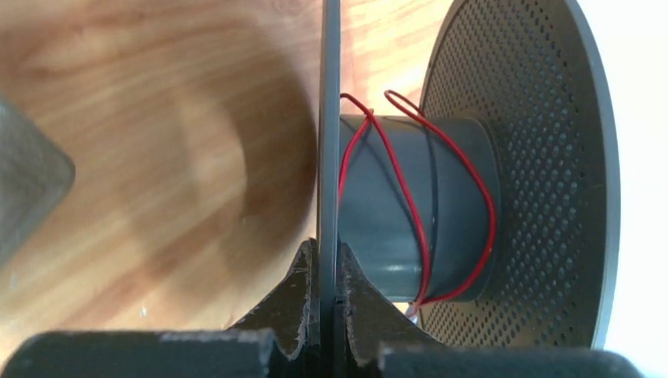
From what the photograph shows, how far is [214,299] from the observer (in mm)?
220

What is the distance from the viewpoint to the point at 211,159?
0.663ft

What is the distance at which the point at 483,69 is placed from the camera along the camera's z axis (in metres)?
0.16

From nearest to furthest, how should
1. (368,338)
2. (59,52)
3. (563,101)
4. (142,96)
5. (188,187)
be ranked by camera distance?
(368,338) < (563,101) < (59,52) < (142,96) < (188,187)

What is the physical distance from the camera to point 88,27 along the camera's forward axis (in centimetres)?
14.4

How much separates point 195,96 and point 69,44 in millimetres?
55

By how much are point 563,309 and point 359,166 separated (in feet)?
0.26

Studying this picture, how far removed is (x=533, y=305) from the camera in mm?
126

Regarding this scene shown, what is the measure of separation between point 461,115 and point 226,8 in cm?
11.4

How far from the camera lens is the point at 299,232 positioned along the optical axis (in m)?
0.28

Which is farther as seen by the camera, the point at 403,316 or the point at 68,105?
the point at 68,105

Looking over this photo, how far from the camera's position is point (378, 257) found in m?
0.15

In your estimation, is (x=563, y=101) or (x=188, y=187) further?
(x=188, y=187)

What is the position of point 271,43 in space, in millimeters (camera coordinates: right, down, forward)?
(-33, -75, 226)

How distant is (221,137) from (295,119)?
2.38 inches

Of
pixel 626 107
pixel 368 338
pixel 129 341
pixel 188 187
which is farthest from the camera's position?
pixel 626 107

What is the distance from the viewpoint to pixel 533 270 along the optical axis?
126 mm

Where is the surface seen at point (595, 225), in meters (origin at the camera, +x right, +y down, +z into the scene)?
(0.061, 0.009, 0.101)

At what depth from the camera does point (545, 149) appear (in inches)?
4.83

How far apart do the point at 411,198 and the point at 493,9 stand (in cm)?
7.1

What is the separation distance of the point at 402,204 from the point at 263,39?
12.1cm

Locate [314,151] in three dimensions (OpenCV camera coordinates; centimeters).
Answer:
(-1.3, -2.4, 27.9)
